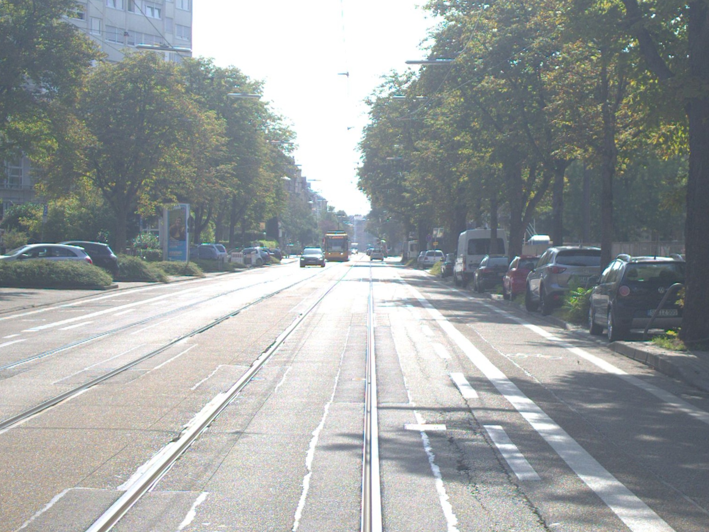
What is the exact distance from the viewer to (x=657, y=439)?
1363 centimetres

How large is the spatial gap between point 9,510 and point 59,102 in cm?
4187

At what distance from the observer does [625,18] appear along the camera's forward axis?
25.2 metres

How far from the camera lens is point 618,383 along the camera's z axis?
64.1ft

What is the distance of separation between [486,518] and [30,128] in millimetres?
45473

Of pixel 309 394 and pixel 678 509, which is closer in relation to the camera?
pixel 678 509

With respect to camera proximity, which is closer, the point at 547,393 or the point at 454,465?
the point at 454,465

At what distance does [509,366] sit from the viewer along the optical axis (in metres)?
21.2

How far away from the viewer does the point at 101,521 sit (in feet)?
29.5

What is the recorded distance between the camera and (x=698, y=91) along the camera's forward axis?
76.2 ft

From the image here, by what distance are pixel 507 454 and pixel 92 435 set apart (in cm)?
337

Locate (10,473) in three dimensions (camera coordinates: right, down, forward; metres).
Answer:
(-2.31, 1.38, 10.73)

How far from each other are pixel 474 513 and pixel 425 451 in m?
2.84

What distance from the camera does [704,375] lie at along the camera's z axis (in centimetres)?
2038

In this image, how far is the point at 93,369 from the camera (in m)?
19.8

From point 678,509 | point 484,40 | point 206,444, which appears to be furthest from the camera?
point 484,40

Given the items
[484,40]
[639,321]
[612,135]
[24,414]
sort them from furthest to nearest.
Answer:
[484,40] → [612,135] → [639,321] → [24,414]

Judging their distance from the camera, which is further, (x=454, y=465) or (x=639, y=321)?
(x=639, y=321)

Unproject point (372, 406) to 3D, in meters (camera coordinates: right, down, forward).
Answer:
(0.17, 1.34, 15.43)

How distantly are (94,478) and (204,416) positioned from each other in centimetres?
412

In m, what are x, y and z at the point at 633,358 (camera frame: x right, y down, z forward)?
(4.25, 1.40, 24.32)

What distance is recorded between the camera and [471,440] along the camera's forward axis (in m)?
13.0

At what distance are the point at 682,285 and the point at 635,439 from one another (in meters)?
14.3
